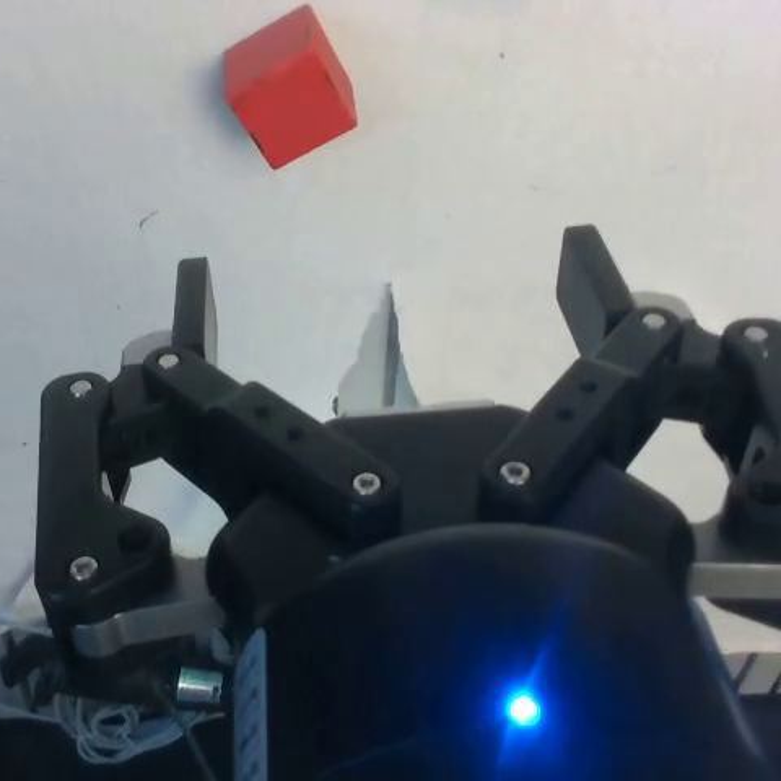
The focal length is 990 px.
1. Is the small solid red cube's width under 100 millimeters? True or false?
true
